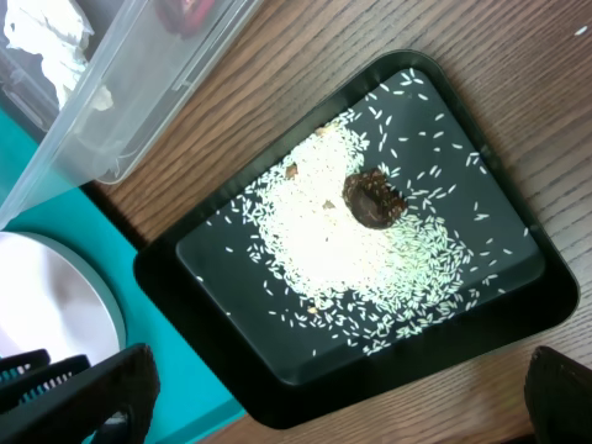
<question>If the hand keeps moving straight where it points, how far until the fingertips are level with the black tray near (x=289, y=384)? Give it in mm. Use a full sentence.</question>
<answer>For the fingertips to be even with the black tray near (x=289, y=384), the arm must advance 195 mm.</answer>
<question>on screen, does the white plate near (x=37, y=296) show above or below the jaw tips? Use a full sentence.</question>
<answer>In the picture, the white plate near (x=37, y=296) is above the jaw tips.</answer>
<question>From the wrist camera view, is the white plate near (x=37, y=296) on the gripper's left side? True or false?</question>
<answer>True</answer>
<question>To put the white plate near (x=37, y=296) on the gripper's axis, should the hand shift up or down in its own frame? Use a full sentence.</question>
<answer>In the gripper's frame, the vertical direction toward the white plate near (x=37, y=296) is down.</answer>
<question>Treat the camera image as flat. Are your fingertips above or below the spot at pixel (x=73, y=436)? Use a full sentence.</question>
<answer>The fingertips appear above the spot at pixel (x=73, y=436) in the camera image.</answer>
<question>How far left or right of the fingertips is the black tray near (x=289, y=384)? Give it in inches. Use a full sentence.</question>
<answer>To line the gripper up with the black tray near (x=289, y=384), it needs to move 1.8 in to the left.</answer>
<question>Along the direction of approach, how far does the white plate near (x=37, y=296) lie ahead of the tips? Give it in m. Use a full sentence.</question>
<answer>Measured along the approach axis, the fingertips are short of the white plate near (x=37, y=296) by 0.264 m.</answer>
